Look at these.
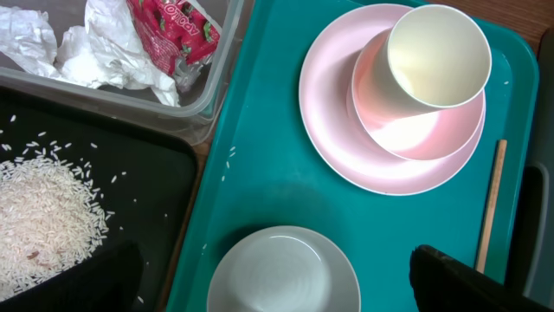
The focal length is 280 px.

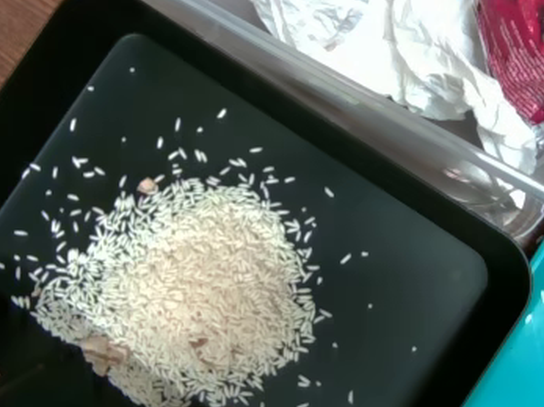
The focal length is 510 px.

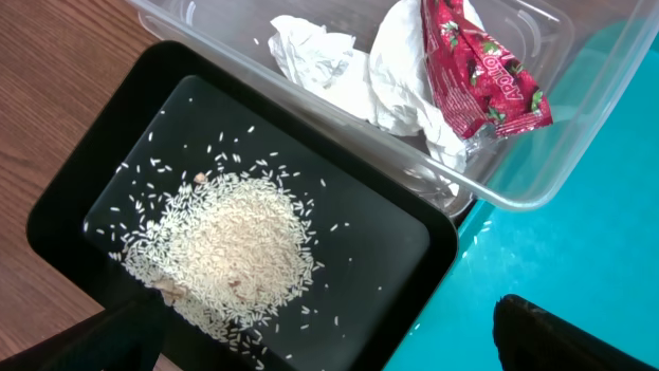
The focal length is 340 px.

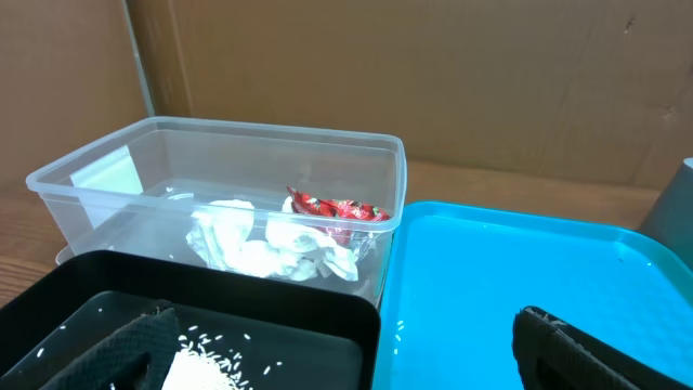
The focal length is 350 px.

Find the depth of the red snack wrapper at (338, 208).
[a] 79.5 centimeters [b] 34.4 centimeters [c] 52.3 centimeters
[b] 34.4 centimeters
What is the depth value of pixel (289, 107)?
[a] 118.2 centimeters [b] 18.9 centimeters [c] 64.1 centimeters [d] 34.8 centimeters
[c] 64.1 centimeters
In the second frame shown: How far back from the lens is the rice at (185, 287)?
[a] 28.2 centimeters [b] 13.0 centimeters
[a] 28.2 centimeters
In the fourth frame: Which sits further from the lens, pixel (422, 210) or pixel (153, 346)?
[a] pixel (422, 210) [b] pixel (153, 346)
[a] pixel (422, 210)
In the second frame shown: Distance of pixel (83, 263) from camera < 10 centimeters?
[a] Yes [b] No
[b] No
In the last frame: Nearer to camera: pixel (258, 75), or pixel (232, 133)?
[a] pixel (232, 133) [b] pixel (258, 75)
[a] pixel (232, 133)
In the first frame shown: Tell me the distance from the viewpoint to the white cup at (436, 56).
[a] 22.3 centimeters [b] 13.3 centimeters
[a] 22.3 centimeters
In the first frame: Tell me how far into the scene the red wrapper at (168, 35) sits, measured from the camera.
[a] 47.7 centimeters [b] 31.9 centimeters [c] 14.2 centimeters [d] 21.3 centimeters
[d] 21.3 centimeters
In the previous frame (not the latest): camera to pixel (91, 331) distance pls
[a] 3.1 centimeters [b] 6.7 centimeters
[b] 6.7 centimeters
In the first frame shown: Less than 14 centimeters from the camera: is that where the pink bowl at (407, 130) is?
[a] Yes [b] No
[b] No
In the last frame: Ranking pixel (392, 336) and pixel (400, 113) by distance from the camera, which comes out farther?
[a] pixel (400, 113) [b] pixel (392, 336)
[a] pixel (400, 113)
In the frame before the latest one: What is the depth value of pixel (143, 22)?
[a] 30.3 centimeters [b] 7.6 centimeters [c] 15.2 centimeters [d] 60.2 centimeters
[a] 30.3 centimeters
